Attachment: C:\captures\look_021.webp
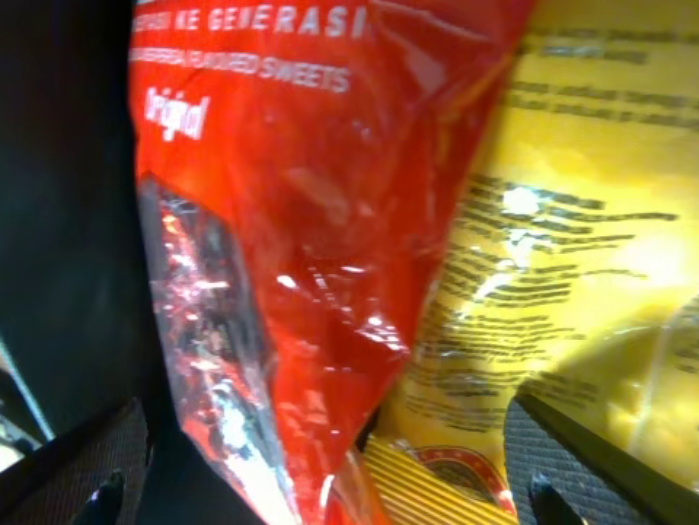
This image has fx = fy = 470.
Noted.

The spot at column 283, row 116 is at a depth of 2.8 in.
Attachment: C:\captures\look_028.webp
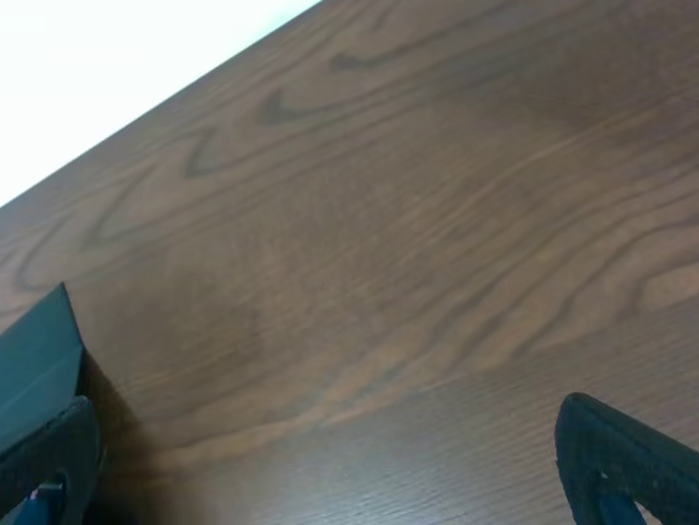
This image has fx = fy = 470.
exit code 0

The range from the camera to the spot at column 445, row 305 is 13.2 in.
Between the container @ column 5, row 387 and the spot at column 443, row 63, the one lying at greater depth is the container @ column 5, row 387.
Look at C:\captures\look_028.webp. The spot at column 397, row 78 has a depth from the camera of 15.2 in.
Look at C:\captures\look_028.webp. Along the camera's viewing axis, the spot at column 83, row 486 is 3.4 in out.
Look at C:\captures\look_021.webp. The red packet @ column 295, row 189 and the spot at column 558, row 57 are 1.6 in apart.
